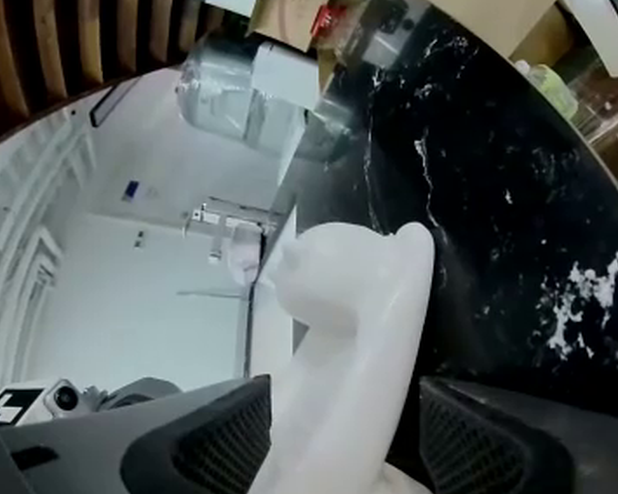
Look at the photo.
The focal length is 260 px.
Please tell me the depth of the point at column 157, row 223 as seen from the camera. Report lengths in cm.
259cm
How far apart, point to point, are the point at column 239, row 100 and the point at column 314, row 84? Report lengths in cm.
61cm
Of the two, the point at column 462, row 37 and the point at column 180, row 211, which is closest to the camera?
the point at column 462, row 37
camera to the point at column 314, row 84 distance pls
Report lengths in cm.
93cm
